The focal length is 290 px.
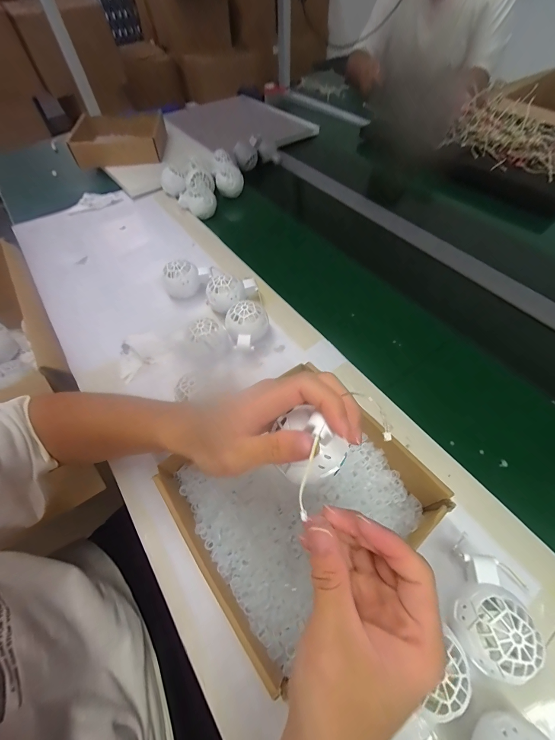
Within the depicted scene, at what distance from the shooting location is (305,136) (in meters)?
0.833

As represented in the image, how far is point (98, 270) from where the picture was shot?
73.0 centimetres

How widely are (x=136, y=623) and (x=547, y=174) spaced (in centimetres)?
111.0

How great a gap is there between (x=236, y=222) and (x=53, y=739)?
33.33 inches

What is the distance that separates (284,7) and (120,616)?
1480mm

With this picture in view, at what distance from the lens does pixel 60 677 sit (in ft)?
0.870

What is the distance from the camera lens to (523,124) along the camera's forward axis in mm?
744

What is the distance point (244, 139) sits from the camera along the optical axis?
0.702 metres

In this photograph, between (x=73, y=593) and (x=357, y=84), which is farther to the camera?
(x=357, y=84)

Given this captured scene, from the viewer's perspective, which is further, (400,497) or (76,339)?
(76,339)

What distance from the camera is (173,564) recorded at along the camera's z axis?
1.012ft

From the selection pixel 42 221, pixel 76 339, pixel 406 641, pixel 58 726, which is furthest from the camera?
pixel 76 339

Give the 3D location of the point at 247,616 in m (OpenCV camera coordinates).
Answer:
(-0.025, 0.202, 0.239)

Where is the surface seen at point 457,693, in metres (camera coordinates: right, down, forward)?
(0.129, 0.232, 0.209)

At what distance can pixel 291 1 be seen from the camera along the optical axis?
853 millimetres

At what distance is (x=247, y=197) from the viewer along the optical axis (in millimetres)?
707

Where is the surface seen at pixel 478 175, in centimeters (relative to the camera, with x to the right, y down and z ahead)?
(47.6, -46.0, 68.9)

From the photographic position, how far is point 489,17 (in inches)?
35.38

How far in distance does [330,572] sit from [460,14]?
1578mm

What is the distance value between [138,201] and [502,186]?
0.853 meters

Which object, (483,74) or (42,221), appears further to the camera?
(483,74)

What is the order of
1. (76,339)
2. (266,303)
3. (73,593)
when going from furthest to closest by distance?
(76,339)
(266,303)
(73,593)

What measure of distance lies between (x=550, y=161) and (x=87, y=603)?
115.0 cm
